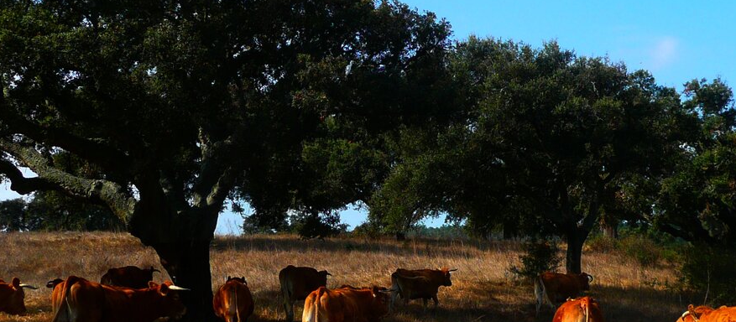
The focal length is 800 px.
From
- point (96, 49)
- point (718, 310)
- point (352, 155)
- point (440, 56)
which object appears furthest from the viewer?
point (352, 155)

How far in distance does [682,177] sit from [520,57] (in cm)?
1019

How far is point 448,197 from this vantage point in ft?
81.4

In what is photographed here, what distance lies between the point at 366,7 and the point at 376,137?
3122mm

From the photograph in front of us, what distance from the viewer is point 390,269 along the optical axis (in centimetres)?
2792

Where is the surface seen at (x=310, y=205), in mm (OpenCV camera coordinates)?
(-1495, 1186, 21609)

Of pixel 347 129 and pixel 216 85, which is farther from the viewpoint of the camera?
pixel 347 129

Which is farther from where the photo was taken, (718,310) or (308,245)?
(308,245)

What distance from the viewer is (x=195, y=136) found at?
710 inches

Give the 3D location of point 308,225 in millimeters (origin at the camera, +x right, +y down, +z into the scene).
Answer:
(-1576, 1715, 21842)

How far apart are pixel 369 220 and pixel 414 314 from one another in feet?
25.5

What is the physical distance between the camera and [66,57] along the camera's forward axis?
14.2 m

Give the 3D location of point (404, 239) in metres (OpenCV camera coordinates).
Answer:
(2.08, 4.33, 44.60)

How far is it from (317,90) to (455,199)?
10.1 metres

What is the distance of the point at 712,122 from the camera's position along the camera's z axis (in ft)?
118

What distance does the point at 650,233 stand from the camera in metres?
39.7

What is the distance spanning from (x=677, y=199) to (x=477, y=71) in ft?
36.8

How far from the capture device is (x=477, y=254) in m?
35.0

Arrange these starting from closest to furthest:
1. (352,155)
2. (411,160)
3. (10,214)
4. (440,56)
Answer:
(440,56) → (411,160) → (352,155) → (10,214)

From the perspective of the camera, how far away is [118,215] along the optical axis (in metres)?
17.5

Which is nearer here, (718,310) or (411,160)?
(718,310)

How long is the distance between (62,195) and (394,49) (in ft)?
29.6

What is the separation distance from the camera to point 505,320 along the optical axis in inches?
778
